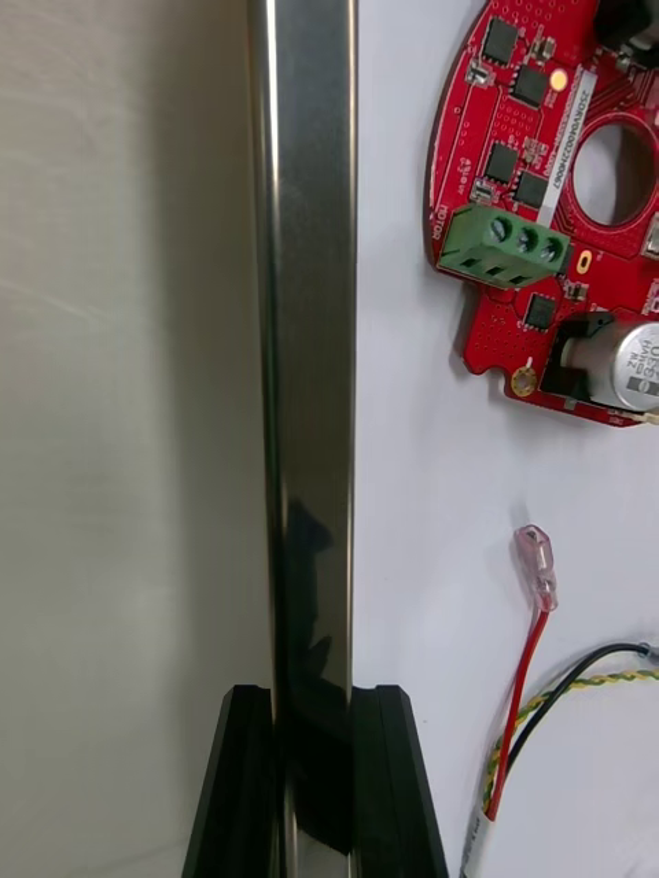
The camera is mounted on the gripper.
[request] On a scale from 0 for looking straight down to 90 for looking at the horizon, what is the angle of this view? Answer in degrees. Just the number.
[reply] 25
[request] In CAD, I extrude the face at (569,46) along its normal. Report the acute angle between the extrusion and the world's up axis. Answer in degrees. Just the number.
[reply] 1
